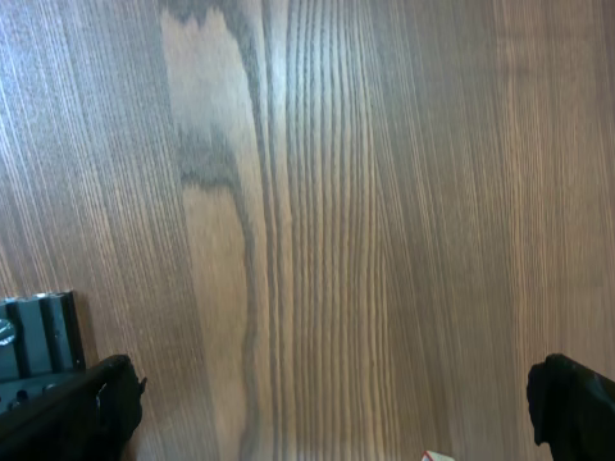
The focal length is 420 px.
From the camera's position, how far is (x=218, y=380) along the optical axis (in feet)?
1.089

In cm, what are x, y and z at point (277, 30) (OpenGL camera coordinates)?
(-2.2, 15.3, -31.9)

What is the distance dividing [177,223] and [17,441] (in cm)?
26.3

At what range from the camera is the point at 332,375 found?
34.4 cm

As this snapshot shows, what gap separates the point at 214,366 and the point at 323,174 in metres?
0.173

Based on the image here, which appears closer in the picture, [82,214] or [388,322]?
[82,214]

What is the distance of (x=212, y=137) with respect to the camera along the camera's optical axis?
12.52 inches

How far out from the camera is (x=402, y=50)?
334 mm

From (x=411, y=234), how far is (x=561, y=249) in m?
0.151

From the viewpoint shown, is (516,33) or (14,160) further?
(516,33)

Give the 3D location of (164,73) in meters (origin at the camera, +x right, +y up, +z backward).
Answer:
(-0.103, 0.114, -0.311)

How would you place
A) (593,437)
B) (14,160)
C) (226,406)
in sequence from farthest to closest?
(226,406) > (14,160) > (593,437)

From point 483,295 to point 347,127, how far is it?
0.622 ft

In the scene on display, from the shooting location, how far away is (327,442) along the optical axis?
0.348 metres

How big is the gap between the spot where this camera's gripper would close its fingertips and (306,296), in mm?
242

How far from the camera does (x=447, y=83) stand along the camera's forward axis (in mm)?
341

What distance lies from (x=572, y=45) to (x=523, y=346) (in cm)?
27.9

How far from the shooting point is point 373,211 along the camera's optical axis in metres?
0.339

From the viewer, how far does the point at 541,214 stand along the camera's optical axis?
0.363 meters

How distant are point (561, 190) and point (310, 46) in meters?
0.258

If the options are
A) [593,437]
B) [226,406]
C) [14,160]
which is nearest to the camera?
[593,437]

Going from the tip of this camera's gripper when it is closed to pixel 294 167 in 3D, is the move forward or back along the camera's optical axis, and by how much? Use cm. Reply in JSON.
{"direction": "forward", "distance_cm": 23.2}

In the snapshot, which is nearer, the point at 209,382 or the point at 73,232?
the point at 73,232

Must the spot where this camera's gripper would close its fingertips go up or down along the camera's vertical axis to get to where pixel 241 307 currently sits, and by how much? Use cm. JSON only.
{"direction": "down", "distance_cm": 2.7}

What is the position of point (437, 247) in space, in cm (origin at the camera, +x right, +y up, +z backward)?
(11.2, -1.5, -34.9)

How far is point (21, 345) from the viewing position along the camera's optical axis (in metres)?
0.294

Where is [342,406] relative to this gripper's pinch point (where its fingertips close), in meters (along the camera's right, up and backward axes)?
(0.023, -0.114, -0.253)
